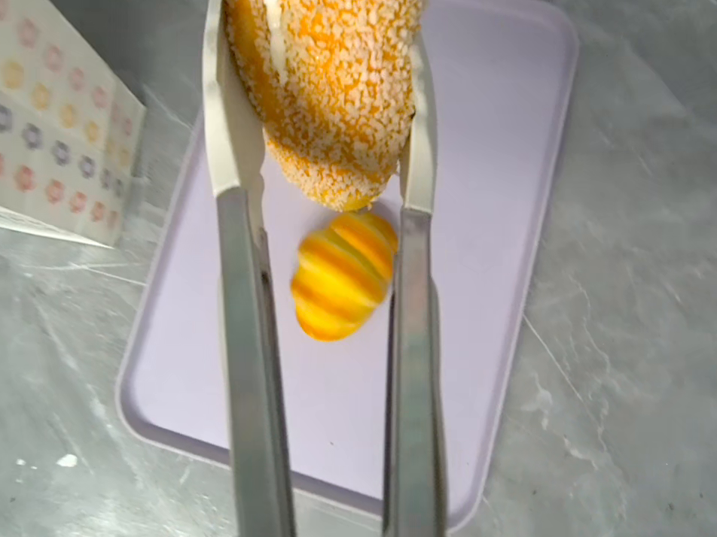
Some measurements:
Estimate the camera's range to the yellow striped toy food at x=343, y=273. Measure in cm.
About 33 cm.
